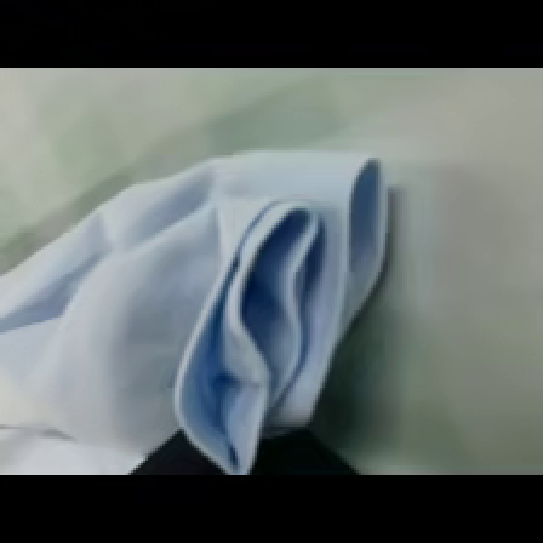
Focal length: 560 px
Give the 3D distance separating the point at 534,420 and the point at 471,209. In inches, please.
Around 1.7 inches
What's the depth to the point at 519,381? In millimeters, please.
Around 108 millimeters
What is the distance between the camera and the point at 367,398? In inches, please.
Around 5.3 inches
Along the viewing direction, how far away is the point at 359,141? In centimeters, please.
Around 11.5 centimeters
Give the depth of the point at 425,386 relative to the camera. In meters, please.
Around 0.123 meters
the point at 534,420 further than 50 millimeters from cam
Yes
